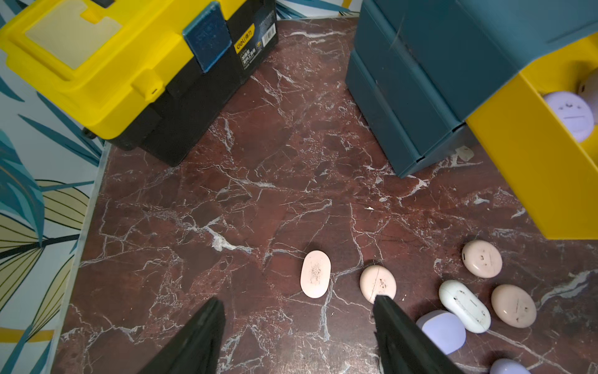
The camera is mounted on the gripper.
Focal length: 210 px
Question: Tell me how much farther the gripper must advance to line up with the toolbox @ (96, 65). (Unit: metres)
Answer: 0.181

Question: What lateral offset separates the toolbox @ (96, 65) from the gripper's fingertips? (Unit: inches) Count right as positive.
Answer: -8.1

